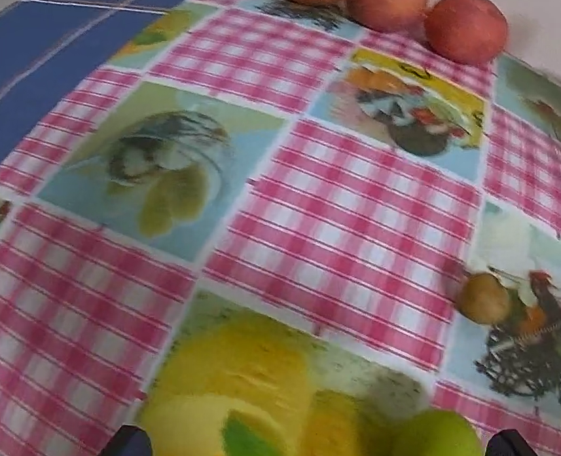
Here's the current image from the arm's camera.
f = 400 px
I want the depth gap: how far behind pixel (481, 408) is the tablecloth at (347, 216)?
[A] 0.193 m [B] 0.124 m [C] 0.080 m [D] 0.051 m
[D]
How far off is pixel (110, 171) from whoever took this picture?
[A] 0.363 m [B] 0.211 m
[B]
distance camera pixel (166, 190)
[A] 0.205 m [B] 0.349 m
[A]
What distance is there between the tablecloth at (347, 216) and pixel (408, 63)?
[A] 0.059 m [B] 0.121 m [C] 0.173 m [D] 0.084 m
[C]
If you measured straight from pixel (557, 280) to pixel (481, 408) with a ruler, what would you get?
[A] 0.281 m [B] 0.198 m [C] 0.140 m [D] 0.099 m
[D]
